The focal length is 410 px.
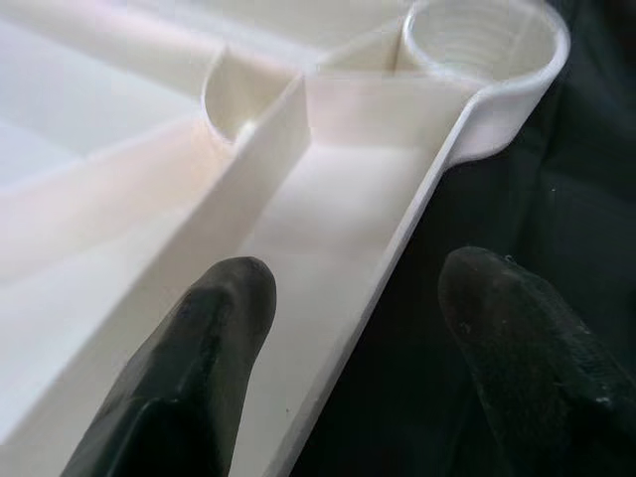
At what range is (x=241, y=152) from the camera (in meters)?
0.147

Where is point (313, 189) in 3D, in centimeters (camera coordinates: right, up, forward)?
(-0.4, 2.1, 17.9)

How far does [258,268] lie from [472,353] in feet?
0.163

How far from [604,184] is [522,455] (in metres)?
0.163

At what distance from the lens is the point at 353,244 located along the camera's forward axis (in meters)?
0.159

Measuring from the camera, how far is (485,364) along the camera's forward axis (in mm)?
80

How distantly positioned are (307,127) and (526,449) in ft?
0.501

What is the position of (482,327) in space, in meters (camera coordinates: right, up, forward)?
(0.032, -0.018, 0.081)

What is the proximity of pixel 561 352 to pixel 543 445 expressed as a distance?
0.015m

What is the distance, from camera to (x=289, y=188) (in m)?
0.179

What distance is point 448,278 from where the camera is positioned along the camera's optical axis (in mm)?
99

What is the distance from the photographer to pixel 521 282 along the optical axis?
76 mm

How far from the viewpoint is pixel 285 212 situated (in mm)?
173

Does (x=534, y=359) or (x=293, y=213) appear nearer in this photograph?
(x=534, y=359)

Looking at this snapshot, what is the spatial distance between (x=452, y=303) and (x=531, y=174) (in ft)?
0.402

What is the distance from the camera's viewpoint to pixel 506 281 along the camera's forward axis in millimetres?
78

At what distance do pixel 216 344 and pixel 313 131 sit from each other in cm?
14.2

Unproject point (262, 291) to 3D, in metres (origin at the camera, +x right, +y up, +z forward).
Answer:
(-0.013, -0.012, 0.086)

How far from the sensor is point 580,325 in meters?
0.066

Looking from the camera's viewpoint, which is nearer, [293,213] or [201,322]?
[201,322]

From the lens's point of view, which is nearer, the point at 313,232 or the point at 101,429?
the point at 101,429
